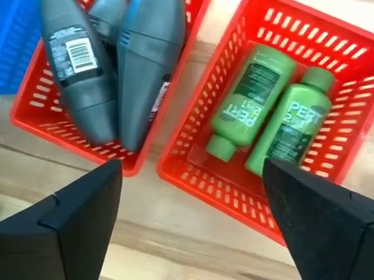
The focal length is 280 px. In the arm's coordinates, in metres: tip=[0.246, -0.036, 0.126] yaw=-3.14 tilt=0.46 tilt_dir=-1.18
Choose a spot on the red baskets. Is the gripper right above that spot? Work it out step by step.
Red baskets: at (344, 47)
Going straight down, the gripper lands at: (213, 157)
Error right in the picture ≈ 0.100 m
Error up in the picture ≈ 0.085 m
Picture right, in the arm's axes = (cos(yaw), sin(yaw)) = (cos(-3.14), sin(-3.14)) = (-1.000, -0.002)
Picture up, in the arm's axes = (-sin(yaw), cos(yaw)) = (0.002, -1.000)
Move = error right × picture right + error up × picture up = 0.100 × (-1.000, -0.002) + 0.085 × (0.002, -1.000) = (-0.100, -0.085) m
Target = tip + move = (0.246, -0.036) + (-0.100, -0.085) = (0.146, -0.121) m
Length of the move = √((-0.100)² + (-0.085)²) = 0.131 m
Lined up (within 0.02 m)? 0.131 ≥ 0.02, so no
